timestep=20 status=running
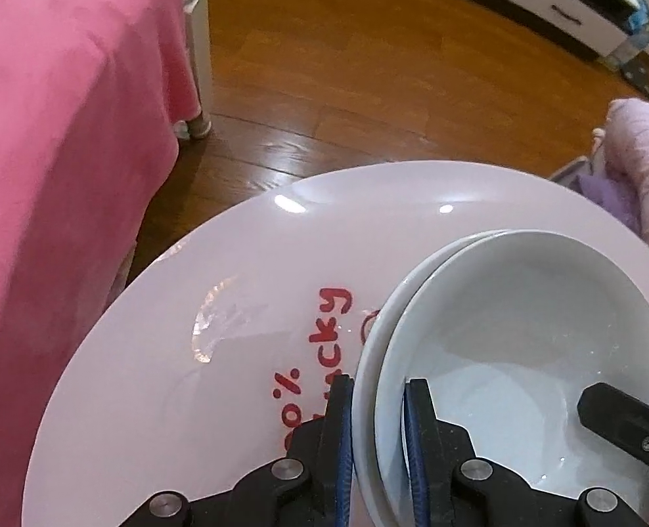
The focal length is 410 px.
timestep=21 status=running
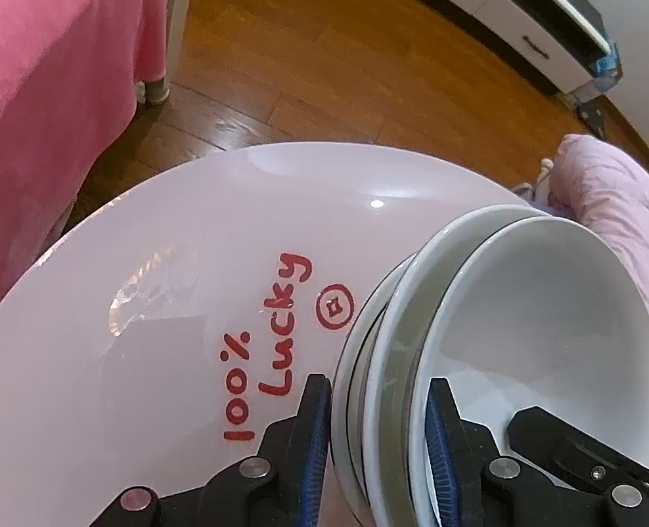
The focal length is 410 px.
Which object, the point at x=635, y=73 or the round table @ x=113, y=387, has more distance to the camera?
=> the point at x=635, y=73
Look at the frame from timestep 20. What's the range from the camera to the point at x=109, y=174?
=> approximately 53.9 cm
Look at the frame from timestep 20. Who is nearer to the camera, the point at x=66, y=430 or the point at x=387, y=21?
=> the point at x=66, y=430
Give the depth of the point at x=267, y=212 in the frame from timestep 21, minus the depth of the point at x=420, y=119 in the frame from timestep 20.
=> -100.9 cm
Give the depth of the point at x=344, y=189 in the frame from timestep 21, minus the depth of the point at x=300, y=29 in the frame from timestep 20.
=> -102.4 cm
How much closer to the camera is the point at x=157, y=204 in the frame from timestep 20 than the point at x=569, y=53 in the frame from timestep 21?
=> 43.8 cm
